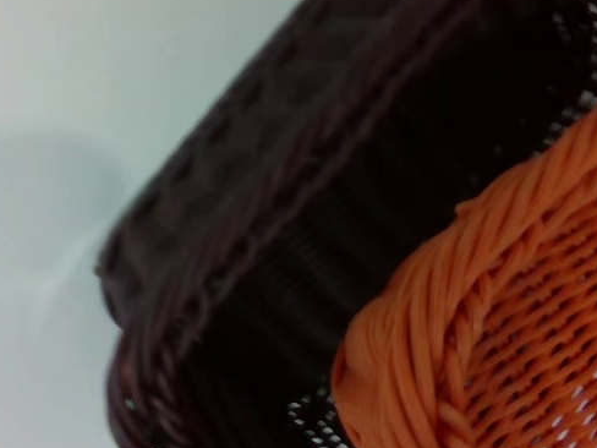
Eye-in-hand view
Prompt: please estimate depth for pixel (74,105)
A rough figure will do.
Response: ~26 centimeters

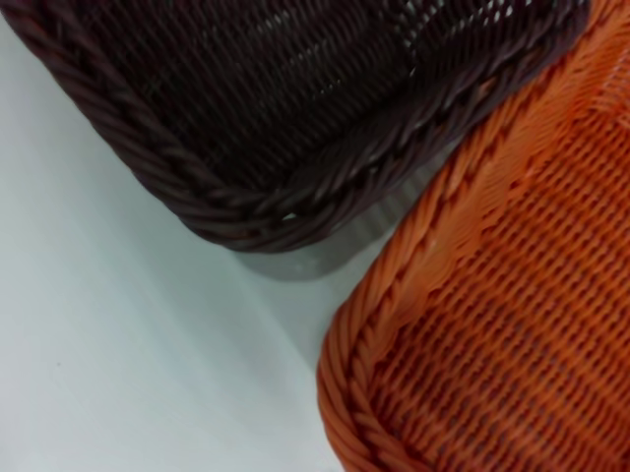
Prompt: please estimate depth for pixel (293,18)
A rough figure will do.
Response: ~29 centimeters

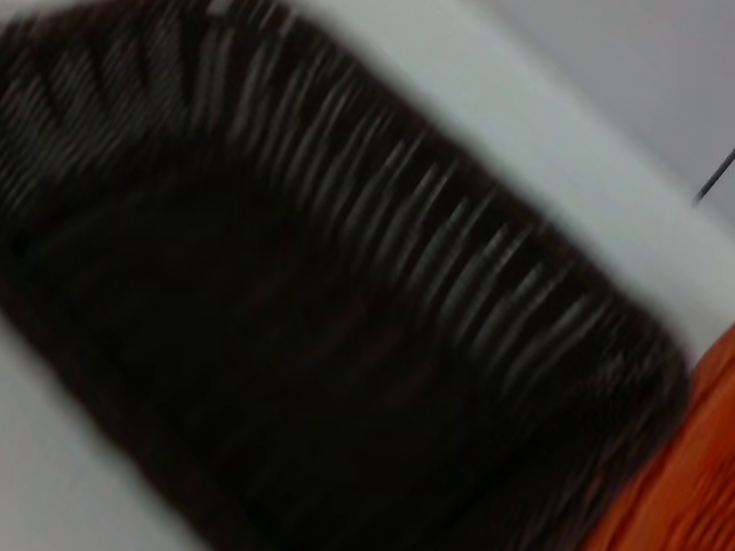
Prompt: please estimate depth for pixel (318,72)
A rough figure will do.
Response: ~40 centimeters

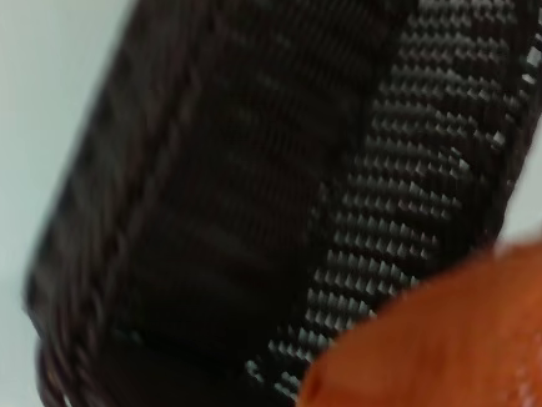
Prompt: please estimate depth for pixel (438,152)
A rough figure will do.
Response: ~38 centimeters

